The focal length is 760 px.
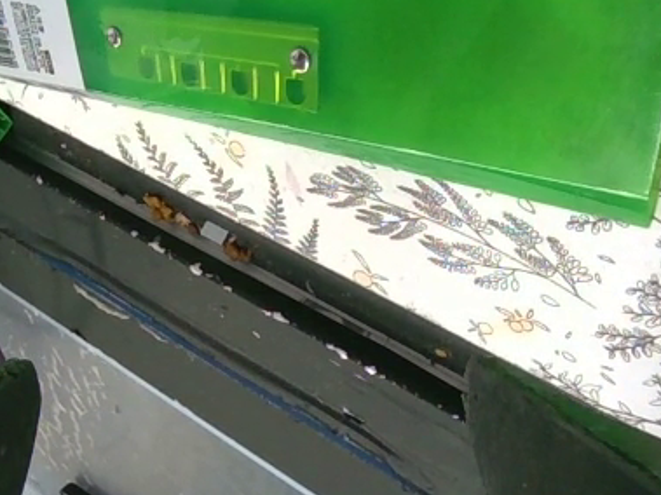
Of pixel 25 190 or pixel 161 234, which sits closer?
pixel 161 234

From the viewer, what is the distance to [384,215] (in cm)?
28.3

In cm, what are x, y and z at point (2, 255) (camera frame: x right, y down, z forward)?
(-21.6, 0.5, 47.8)

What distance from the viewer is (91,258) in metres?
0.423

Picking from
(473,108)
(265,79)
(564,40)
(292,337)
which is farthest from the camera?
(292,337)

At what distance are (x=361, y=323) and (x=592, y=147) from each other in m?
0.144

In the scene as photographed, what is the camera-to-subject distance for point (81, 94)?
346mm

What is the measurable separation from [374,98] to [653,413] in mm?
143

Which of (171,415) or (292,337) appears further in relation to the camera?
(171,415)

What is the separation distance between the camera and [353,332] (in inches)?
13.52

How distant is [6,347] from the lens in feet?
1.887

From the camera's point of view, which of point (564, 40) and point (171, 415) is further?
point (171, 415)

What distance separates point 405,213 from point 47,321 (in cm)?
31.6

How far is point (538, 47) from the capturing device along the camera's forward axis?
0.216 m

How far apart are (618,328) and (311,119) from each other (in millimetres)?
124

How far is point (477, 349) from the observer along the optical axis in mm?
299

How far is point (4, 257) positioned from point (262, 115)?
0.938 feet

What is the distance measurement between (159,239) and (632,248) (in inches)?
9.04

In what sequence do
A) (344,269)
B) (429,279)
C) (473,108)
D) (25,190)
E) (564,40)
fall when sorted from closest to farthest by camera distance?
(564,40)
(473,108)
(429,279)
(344,269)
(25,190)

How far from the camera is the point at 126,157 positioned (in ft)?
1.161

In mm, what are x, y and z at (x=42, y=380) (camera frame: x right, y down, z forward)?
(-225, 104, 566)

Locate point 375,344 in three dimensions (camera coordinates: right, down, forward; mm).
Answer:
(19, 43, 339)

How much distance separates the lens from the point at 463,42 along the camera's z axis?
226 millimetres
